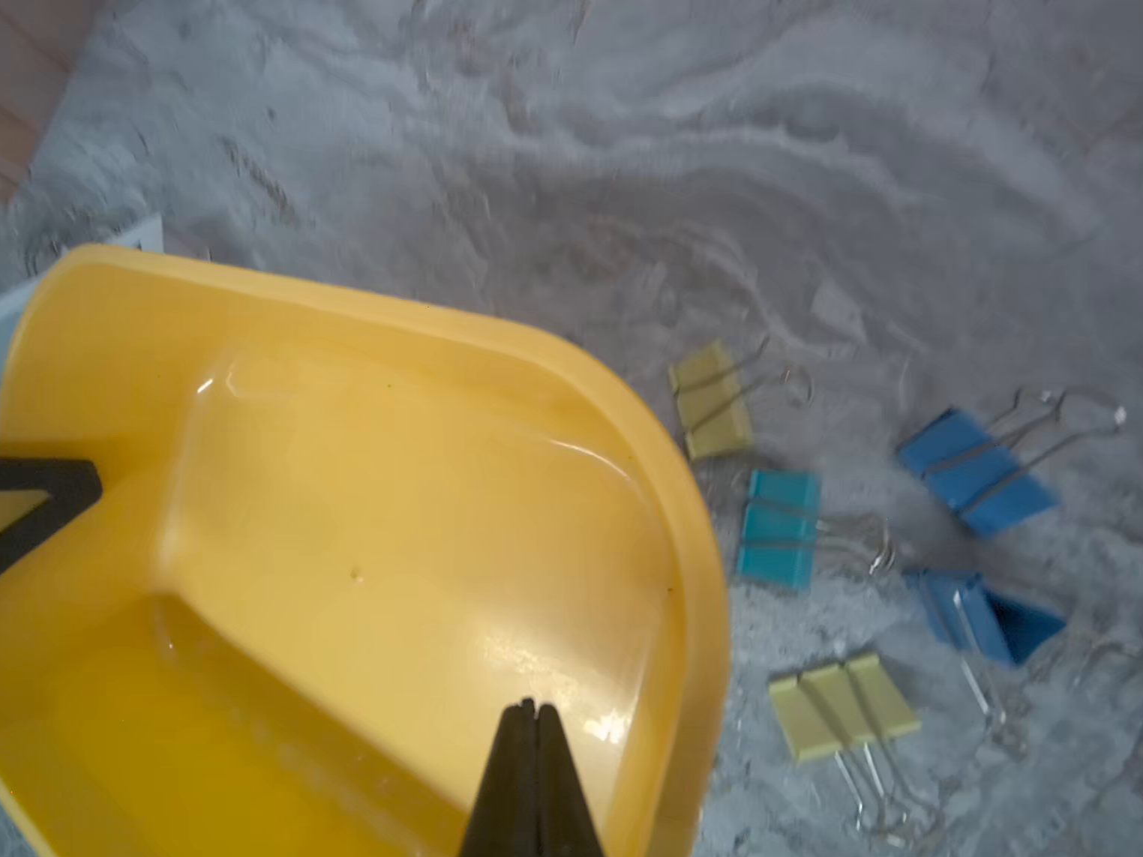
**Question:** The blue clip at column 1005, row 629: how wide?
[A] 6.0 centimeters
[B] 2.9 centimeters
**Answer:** [B] 2.9 centimeters

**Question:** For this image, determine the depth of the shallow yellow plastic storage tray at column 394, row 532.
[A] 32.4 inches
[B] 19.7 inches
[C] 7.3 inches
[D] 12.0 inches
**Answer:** [C] 7.3 inches

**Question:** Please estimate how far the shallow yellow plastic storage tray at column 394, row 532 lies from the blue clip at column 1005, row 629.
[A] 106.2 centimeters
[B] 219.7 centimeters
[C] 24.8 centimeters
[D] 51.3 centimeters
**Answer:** [C] 24.8 centimeters

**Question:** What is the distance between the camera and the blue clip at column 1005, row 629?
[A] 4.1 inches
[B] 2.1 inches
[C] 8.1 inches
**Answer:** [C] 8.1 inches

